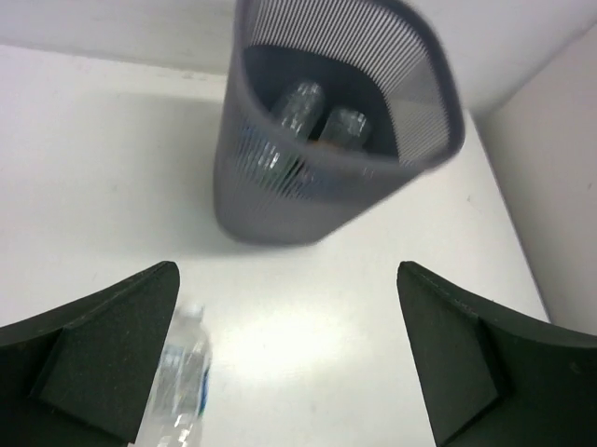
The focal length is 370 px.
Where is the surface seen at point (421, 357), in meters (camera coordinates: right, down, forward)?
(0.040, 0.043, 0.121)

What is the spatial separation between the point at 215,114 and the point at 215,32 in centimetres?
13.4

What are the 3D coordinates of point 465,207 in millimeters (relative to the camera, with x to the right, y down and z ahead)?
(322, -42, 713)

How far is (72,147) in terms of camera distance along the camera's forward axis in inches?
19.75

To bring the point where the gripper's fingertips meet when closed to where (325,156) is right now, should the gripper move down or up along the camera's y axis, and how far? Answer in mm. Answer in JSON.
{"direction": "up", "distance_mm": 74}

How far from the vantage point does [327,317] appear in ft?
1.782

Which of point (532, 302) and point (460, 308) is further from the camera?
point (532, 302)

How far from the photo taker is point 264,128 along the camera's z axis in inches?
11.55

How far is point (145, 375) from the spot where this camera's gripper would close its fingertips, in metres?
0.063

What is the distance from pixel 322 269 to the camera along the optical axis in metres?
0.566

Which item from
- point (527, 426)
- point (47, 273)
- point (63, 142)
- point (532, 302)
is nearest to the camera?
point (527, 426)

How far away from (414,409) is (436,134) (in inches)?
15.67

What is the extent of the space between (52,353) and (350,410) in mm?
504

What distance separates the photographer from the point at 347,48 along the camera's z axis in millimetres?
480

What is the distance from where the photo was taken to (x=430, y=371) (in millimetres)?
113

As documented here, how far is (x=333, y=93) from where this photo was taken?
0.551 metres

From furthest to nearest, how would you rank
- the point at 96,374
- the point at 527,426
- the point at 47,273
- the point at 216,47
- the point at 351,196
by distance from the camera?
the point at 216,47 > the point at 47,273 > the point at 351,196 > the point at 96,374 > the point at 527,426

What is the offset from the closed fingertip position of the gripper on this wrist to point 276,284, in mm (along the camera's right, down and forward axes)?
(-30, 65, 384)

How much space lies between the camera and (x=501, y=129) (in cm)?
87.8

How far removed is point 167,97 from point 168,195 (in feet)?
0.559

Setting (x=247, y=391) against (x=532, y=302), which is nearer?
(x=247, y=391)

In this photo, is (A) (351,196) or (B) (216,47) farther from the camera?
(B) (216,47)

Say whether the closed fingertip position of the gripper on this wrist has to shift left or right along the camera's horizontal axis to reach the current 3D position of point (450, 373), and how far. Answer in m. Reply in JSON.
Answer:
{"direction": "right", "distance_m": 0.046}

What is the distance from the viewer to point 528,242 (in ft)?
2.692

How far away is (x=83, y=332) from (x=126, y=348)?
2.3 centimetres

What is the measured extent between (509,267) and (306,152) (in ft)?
1.921

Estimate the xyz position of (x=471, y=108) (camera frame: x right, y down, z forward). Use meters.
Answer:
(0.419, -0.295, 0.888)
